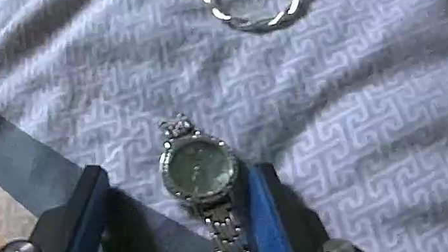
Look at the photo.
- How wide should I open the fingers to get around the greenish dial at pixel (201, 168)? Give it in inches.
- roughly 0.8 in
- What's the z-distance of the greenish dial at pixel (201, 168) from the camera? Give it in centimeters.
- Somewhere near 11.6 cm.
